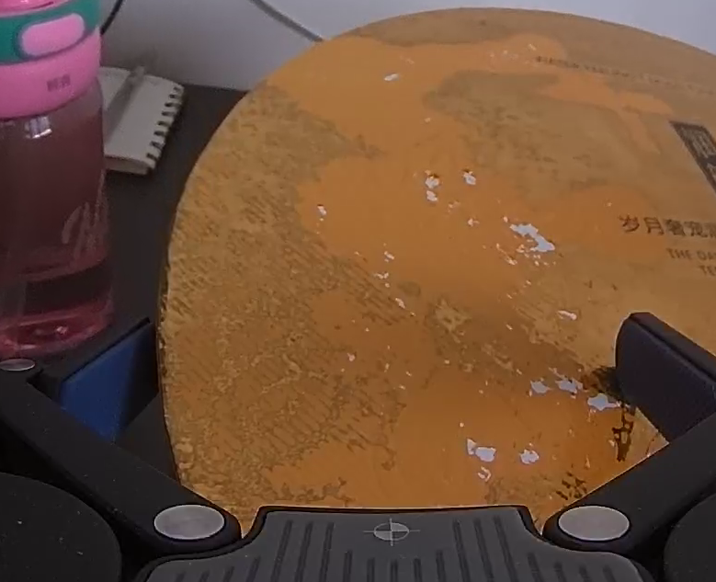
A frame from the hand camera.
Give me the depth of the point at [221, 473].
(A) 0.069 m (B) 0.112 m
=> B
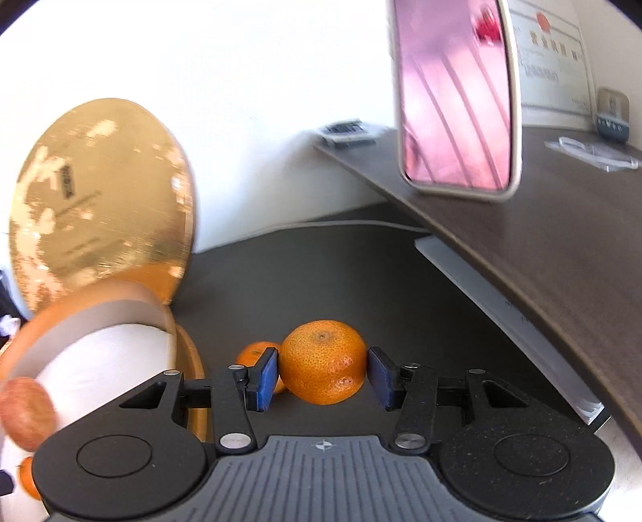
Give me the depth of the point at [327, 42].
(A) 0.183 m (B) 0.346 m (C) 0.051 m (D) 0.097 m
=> B
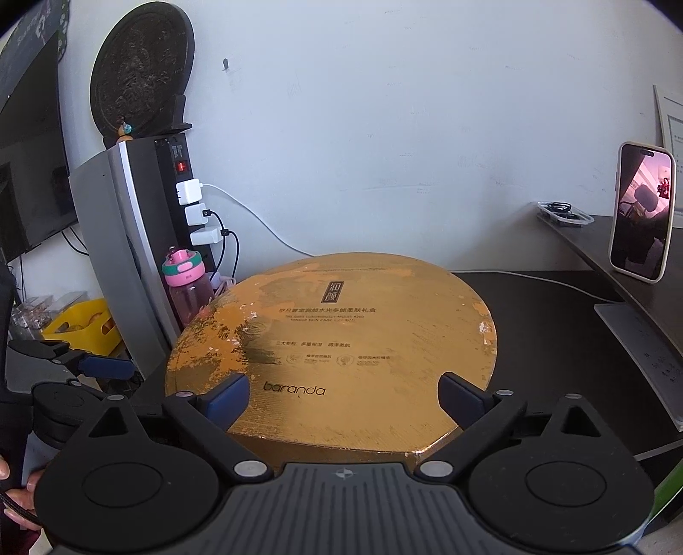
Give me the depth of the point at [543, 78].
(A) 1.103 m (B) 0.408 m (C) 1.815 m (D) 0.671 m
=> B
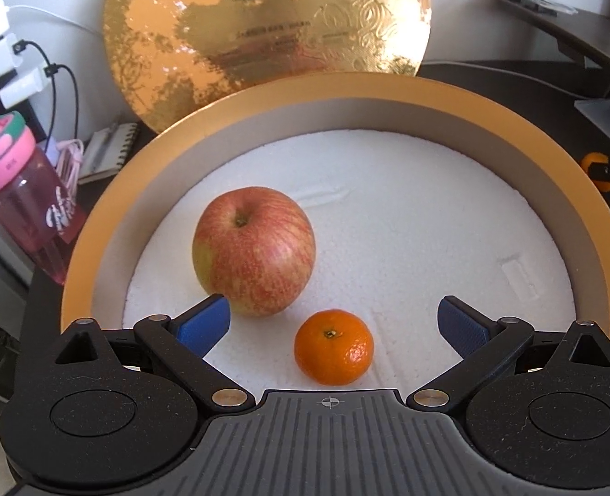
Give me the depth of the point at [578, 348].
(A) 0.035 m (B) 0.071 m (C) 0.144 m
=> B
